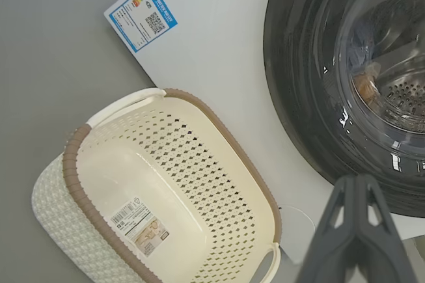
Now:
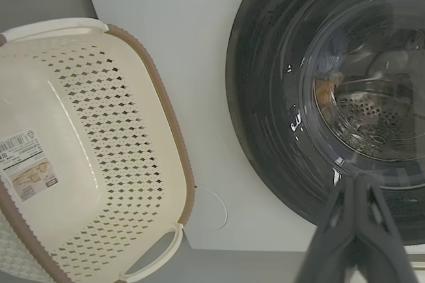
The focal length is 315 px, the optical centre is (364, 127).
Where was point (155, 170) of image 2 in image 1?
[242, 202]
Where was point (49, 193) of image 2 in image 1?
[165, 245]
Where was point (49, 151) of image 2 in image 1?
[155, 210]
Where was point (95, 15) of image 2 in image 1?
[153, 84]
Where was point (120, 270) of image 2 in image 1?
out of view
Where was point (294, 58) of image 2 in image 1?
[327, 62]
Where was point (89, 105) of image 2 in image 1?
[174, 163]
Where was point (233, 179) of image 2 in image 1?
[311, 192]
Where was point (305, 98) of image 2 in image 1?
[346, 93]
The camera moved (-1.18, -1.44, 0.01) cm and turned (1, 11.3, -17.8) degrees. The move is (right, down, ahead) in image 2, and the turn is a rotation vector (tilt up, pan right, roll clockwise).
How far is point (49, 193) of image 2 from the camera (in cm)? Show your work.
Match in image 1: (165, 245)
Lens distortion: too large to triangulate
Depth ~ 37.5 cm
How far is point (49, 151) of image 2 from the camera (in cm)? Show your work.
Match in image 1: (155, 210)
Lens distortion: too large to triangulate
Depth ~ 37.8 cm
